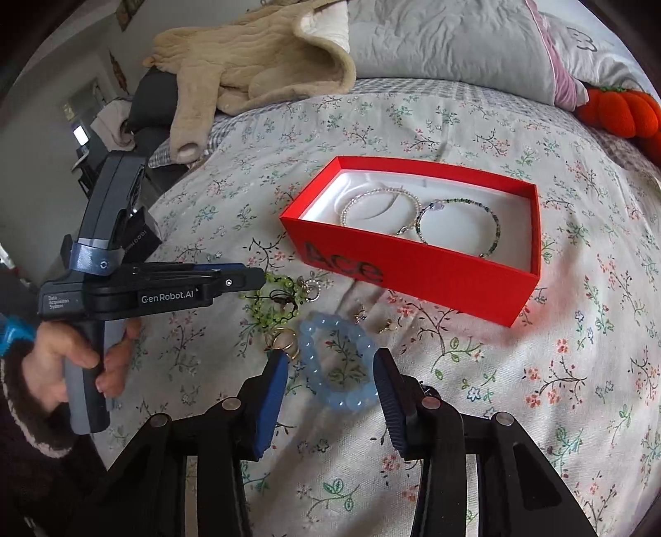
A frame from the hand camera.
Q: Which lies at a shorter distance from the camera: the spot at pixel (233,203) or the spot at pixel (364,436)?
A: spot at pixel (364,436)
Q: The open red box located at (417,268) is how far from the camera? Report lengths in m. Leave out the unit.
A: 0.149
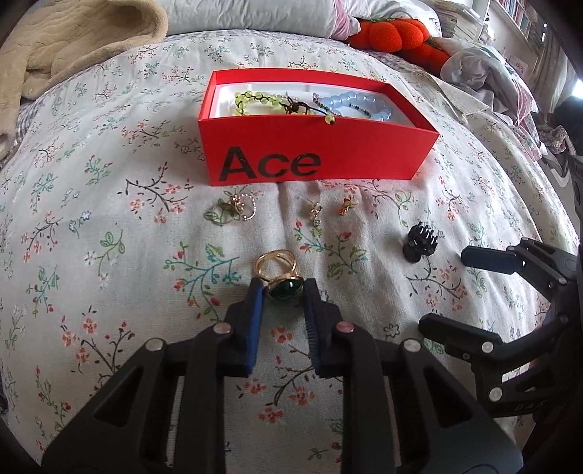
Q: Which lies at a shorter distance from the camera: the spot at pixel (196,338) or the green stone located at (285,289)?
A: spot at pixel (196,338)
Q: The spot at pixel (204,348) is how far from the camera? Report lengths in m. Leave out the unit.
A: 0.064
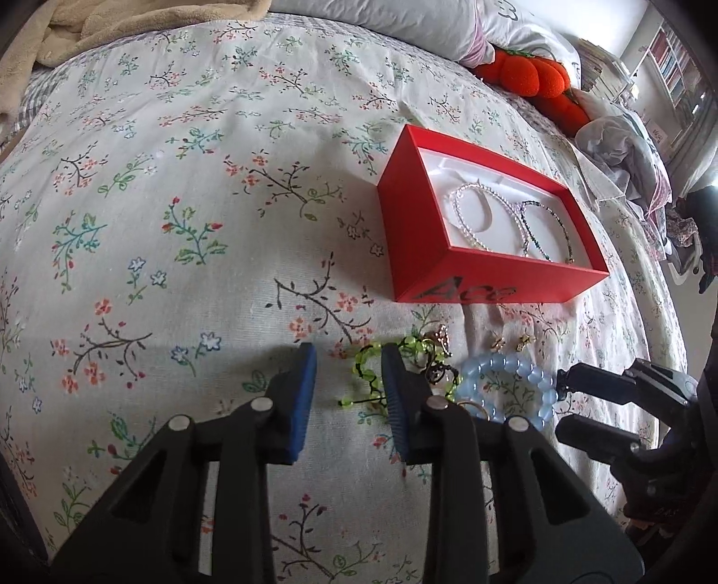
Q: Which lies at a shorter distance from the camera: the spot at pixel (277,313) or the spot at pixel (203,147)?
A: spot at pixel (277,313)
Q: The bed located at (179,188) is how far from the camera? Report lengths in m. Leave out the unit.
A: 0.139
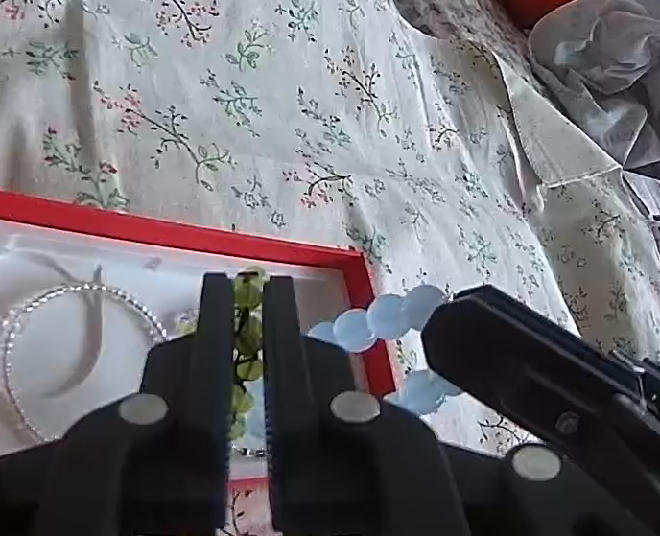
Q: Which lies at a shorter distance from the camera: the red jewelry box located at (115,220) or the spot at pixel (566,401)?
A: spot at pixel (566,401)
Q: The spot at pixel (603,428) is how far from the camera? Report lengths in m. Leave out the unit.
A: 0.104
